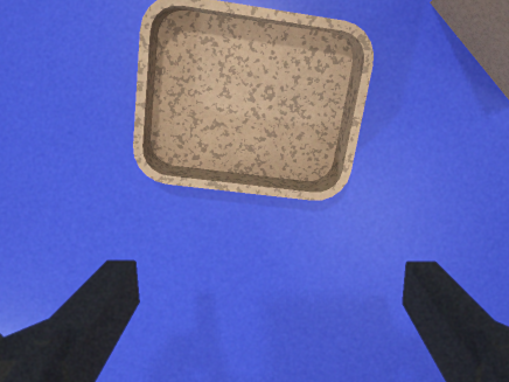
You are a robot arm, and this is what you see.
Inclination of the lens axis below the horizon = 72 degrees
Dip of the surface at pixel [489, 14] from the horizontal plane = 90 degrees
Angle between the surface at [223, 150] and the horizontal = 0 degrees
